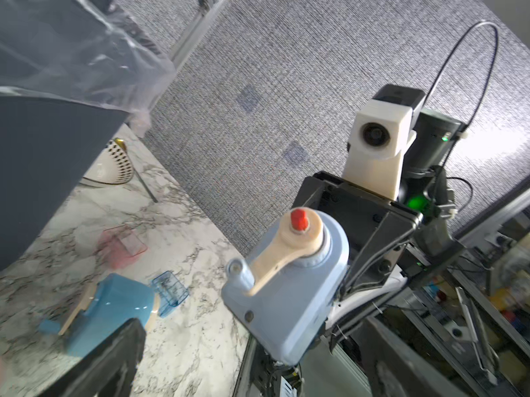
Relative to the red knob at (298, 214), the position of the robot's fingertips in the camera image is lower.
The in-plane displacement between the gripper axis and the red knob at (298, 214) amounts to 2.8cm to the right and 2.7cm up.
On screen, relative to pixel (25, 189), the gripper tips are lower.
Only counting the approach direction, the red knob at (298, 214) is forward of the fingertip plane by 4.4cm.
